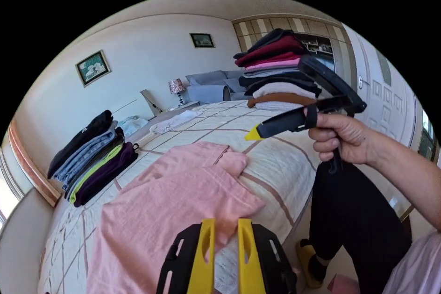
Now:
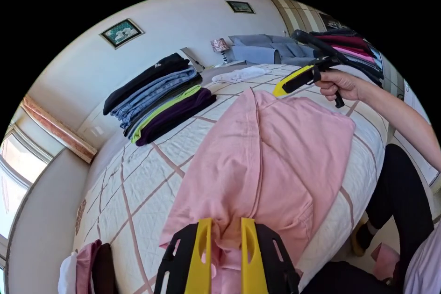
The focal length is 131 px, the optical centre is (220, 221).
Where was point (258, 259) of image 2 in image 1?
moved
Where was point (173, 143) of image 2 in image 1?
[92, 210]
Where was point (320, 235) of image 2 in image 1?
out of view
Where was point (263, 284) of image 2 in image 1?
on the gripper
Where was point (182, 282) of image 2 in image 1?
on the gripper
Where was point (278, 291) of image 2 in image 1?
on the gripper
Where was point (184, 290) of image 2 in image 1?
on the gripper
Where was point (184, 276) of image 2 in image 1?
on the gripper
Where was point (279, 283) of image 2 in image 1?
on the gripper
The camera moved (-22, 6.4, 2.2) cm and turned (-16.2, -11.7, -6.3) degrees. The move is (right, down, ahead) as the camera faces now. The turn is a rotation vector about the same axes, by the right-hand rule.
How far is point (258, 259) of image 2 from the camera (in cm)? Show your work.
Same point in image 1: it moved, so can't triangulate
Depth ≈ 8.1 cm
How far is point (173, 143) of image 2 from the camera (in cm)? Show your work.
Same point in image 1: (92, 210)
Lens distortion: too large to triangulate
Depth ≈ 36.3 cm
